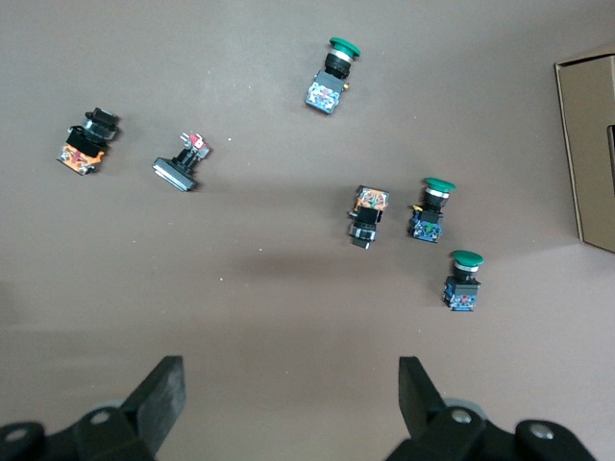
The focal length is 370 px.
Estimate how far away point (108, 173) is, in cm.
45.4
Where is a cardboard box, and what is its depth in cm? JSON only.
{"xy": [586, 76], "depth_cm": 41.3}
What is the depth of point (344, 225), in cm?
48.8
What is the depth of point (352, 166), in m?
0.469
